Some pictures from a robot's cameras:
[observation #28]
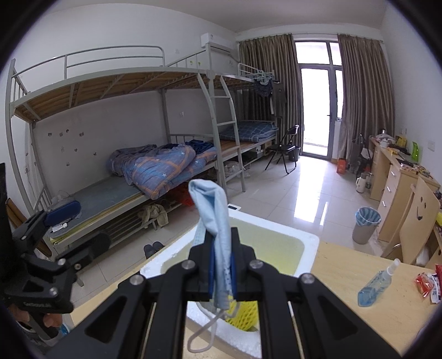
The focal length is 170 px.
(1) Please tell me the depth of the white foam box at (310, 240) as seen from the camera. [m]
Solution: 0.20
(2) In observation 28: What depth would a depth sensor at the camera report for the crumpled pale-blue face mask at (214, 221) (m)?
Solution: 0.10
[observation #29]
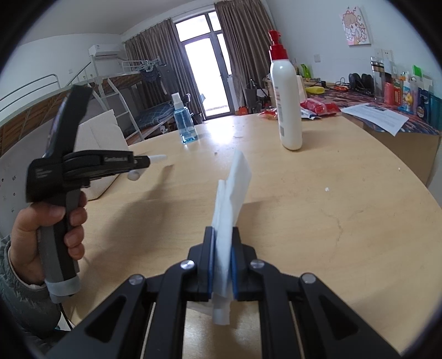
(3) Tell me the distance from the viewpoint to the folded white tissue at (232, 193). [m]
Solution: 0.12
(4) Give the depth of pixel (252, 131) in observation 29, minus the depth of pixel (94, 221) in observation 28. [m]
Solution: -0.66
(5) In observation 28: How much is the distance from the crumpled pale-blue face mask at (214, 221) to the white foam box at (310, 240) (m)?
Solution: 0.17
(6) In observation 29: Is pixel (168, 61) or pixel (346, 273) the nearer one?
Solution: pixel (346, 273)
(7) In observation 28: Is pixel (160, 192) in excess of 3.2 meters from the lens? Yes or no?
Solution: no
